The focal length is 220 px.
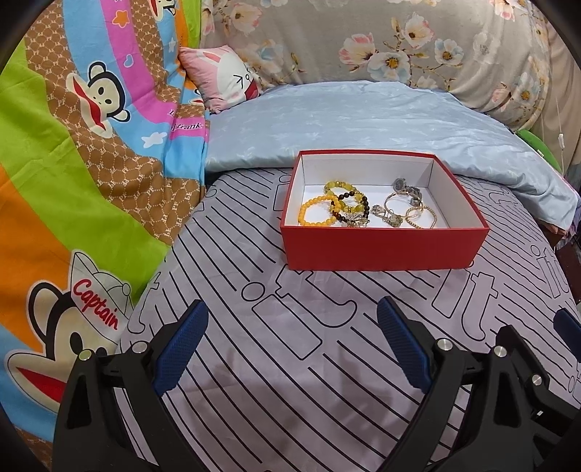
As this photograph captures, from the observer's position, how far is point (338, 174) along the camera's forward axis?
0.351 metres

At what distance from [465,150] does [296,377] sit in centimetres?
55.8

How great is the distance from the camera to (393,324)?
0.298 ft

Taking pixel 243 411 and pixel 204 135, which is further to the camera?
pixel 204 135

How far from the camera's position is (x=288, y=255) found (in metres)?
0.234

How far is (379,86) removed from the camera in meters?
0.825

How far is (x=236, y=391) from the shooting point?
161 millimetres

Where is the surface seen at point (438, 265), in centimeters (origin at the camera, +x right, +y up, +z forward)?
(16.9, -3.5, 21.4)

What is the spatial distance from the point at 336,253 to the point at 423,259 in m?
0.098

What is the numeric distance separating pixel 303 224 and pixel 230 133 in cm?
39.1

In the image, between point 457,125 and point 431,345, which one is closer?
point 431,345

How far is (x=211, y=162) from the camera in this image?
424mm

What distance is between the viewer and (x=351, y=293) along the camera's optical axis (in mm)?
221

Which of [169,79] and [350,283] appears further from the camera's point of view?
[169,79]

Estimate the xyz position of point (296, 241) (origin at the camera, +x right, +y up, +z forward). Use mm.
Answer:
(5, -5, 216)

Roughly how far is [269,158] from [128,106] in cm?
39.1

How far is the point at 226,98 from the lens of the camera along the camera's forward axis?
2.480 feet

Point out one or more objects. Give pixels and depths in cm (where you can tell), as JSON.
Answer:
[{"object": "colourful cartoon blanket", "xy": [73, 163]}, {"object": "floral cover", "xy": [363, 40]}, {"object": "watch", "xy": [409, 189], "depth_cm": 31.7}, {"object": "red box", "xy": [381, 249], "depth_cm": 20.7}, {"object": "light blue quilt", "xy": [345, 120], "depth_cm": 51.8}, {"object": "pink pillow", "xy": [222, 78], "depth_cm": 70.7}]
